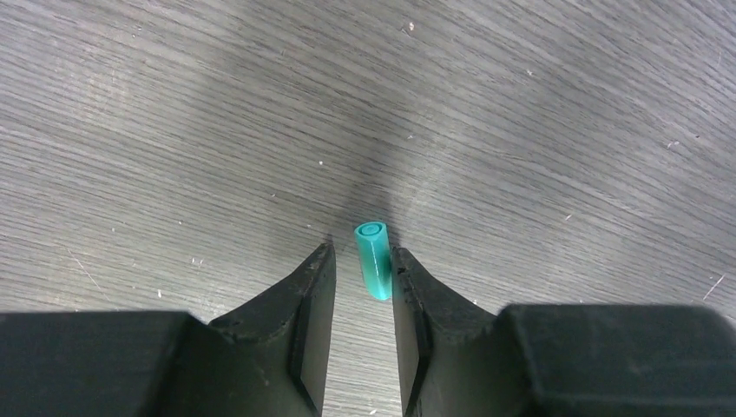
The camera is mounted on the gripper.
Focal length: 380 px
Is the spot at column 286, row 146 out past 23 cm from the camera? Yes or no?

no

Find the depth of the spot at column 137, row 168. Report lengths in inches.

4.9 in

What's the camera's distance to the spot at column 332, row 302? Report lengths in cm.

13.8 cm

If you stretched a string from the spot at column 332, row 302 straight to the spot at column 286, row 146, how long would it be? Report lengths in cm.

5.8 cm

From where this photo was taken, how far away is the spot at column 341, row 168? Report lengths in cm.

13.4 cm

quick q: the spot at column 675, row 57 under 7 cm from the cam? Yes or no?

no

